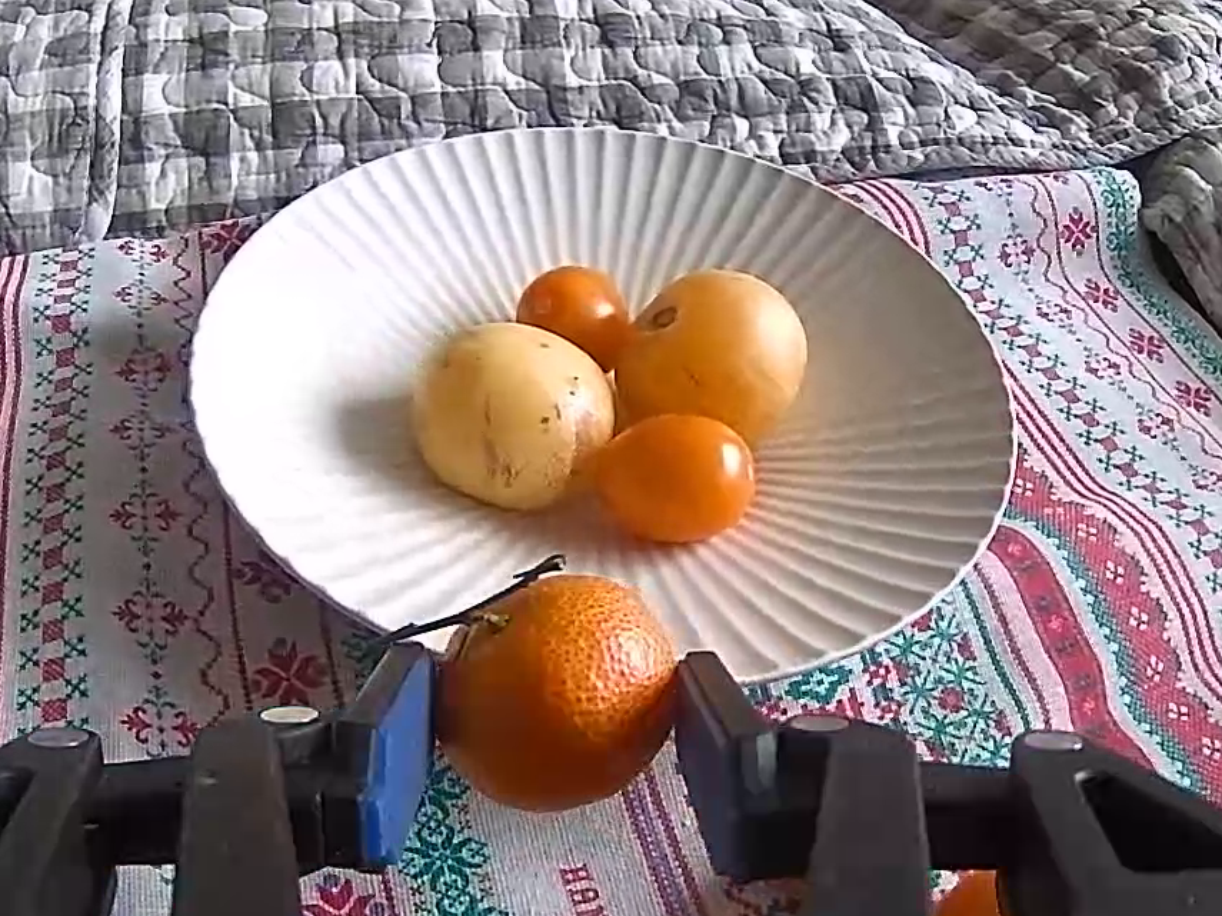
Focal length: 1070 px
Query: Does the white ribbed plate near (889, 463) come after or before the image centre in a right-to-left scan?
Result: Before.
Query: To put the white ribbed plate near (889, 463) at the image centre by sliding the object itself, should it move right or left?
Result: Left.
